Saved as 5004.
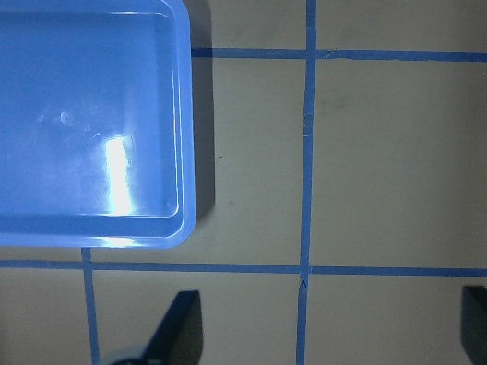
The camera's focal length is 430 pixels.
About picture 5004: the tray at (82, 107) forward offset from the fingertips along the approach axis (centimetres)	29.4
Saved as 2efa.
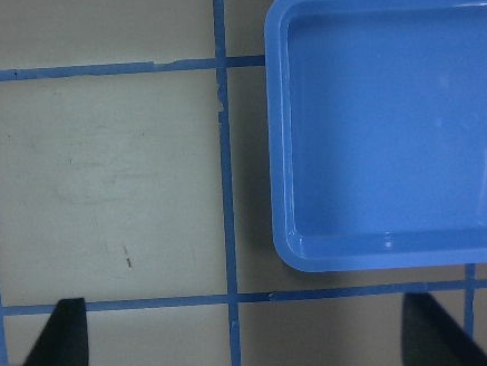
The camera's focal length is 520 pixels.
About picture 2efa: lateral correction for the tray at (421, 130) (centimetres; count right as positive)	20.1
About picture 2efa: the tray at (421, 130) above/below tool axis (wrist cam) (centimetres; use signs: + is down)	-1.2
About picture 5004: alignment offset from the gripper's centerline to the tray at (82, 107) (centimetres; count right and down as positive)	-23.8, -6.9
